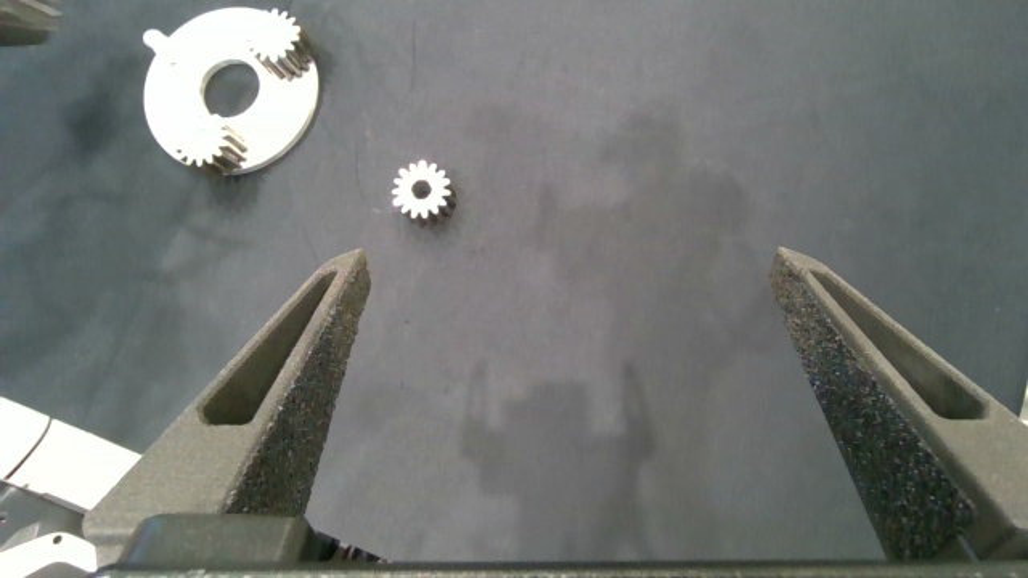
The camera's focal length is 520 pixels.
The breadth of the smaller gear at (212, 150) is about 0.049m.
